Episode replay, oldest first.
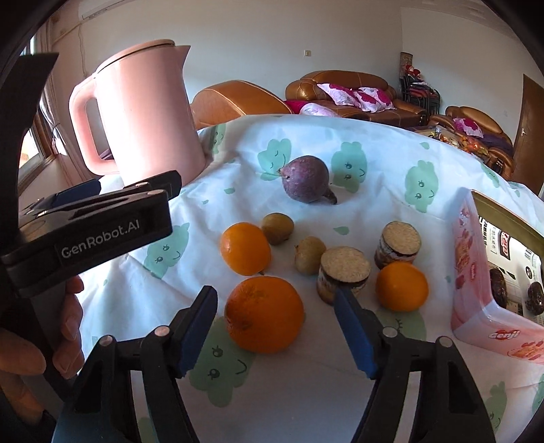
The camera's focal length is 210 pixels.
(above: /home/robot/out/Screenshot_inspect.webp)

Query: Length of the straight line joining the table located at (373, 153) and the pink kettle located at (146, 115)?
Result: 27.6 cm
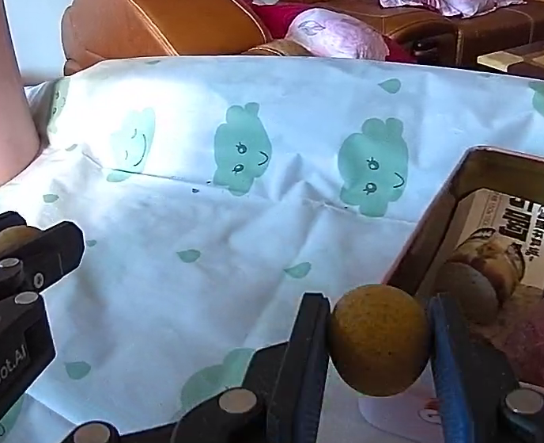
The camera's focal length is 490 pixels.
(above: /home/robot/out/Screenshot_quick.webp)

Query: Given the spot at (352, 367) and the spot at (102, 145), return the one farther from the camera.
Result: the spot at (102, 145)
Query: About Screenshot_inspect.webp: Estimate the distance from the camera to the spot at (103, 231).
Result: 6.2 cm
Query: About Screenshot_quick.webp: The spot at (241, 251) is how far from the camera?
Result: 26.9 cm
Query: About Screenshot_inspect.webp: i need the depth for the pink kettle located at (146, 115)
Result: 18.7 cm
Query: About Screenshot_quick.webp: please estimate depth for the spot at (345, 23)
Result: 131.0 cm
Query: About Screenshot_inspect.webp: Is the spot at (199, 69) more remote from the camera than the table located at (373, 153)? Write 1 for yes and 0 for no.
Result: 1
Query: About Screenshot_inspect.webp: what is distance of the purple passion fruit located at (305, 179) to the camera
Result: 18.5 cm
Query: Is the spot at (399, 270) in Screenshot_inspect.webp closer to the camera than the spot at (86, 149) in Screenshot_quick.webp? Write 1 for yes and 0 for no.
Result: 1
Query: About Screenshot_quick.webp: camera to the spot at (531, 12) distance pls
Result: 238.6 cm
